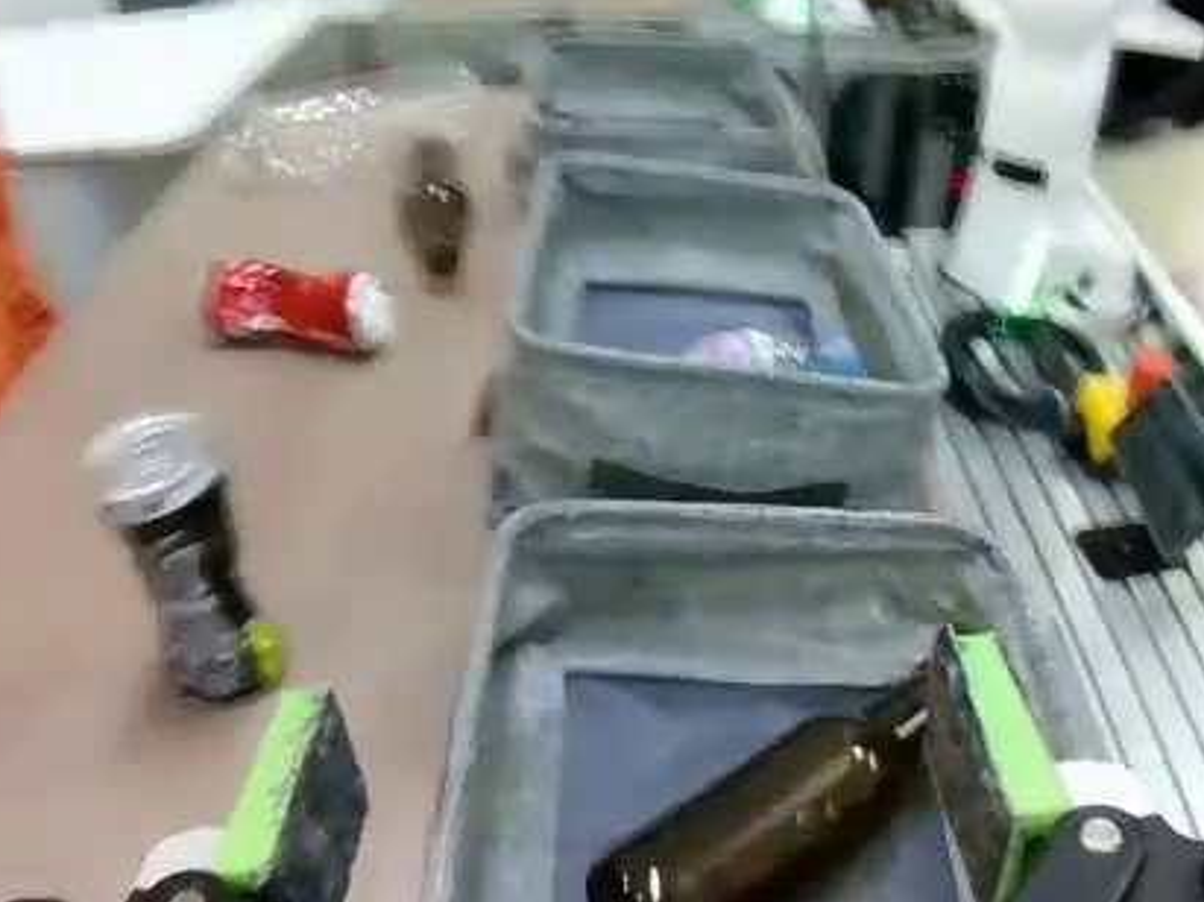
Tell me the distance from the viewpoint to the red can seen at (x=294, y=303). Looks like 66.9 cm.
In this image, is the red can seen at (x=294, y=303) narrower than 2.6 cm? No.
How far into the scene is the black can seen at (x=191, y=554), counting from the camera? Depth: 39.2 cm.
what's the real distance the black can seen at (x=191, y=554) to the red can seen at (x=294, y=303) I get 30.7 cm.
